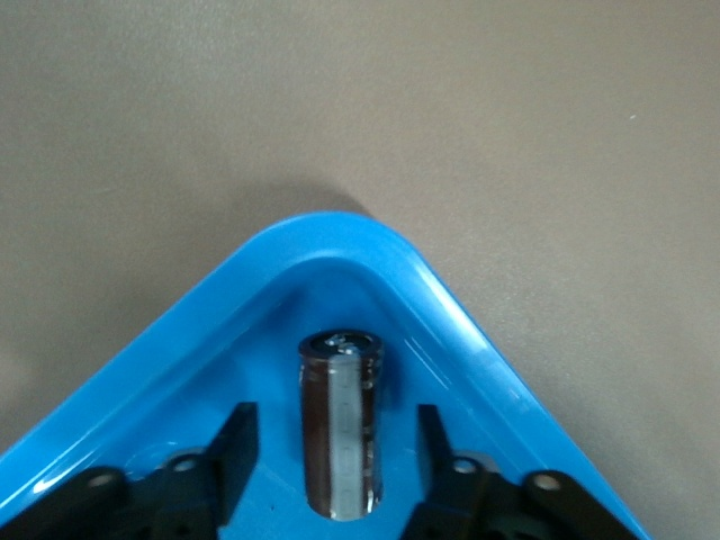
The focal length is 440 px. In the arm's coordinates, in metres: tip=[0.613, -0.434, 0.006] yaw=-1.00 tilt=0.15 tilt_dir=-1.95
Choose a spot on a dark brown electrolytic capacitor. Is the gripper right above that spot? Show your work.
Dark brown electrolytic capacitor: at (342, 433)
Where the gripper would land: (336, 439)
Gap right in the picture ≈ 0.002 m
Gap up in the picture ≈ 0.016 m
Picture right, in the arm's axes = (cos(yaw), sin(yaw)) = (cos(-1.00), sin(-1.00)) = (0.540, -0.841)
Picture up, in the arm's axes = (-sin(yaw), cos(yaw)) = (0.841, 0.540)
Move = gap right × picture right + gap up × picture up = 0.002 × (0.540, -0.841) + 0.016 × (0.841, 0.540) = (0.015, 0.007) m
Target = tip + move = (0.613, -0.434) + (0.015, 0.007) = (0.628, -0.427) m
Distance to move = √(0.015² + 0.007²) = 0.017 m
Lined up (within 0.02 m)? 0.017 < 0.02, so yes
